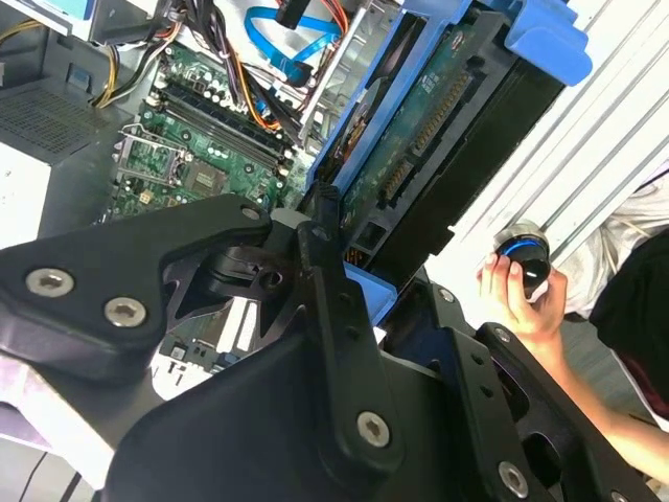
> Which sits in front relative to the camera, the blue bracket located at (383, 117) or point (119, 23)? Use a full sentence.
Of the blue bracket located at (383, 117) and point (119, 23), the lower depth value goes to the blue bracket located at (383, 117).
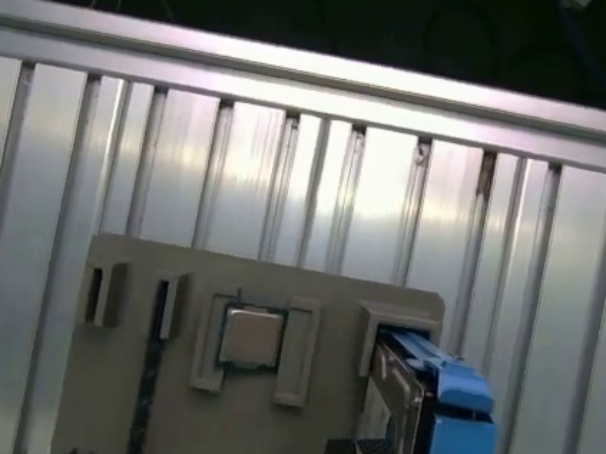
> Which sits in front relative to the camera, point (589, 5) or point (284, 113)? Use a full sentence.
Of point (589, 5) and point (284, 113), the lower depth value goes to point (284, 113).
